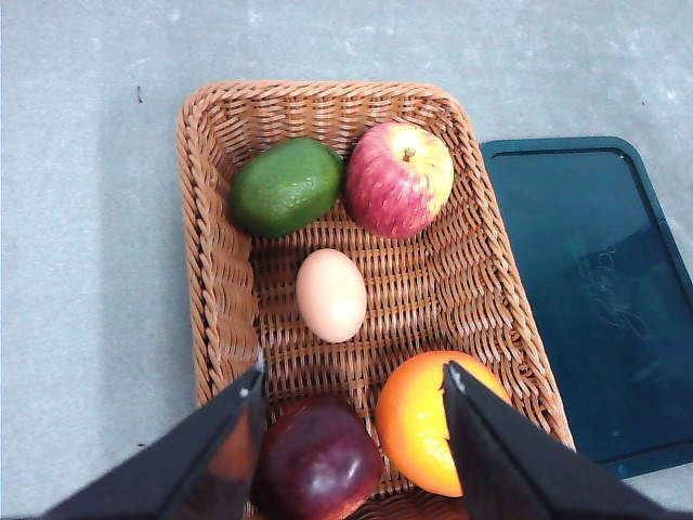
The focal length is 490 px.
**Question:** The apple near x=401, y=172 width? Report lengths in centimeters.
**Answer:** 6.7 cm or so.

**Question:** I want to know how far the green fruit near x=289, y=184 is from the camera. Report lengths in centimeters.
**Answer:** 30.1 cm or so.

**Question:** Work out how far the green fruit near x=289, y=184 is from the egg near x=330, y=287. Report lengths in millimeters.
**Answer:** Roughly 68 mm in a straight line.

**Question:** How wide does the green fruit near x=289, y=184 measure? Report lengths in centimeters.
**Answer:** About 5.2 cm across.

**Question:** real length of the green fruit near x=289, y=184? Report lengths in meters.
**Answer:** 0.080 m, roughly.

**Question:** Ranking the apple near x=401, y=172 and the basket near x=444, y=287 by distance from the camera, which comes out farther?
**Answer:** The basket is more distant.

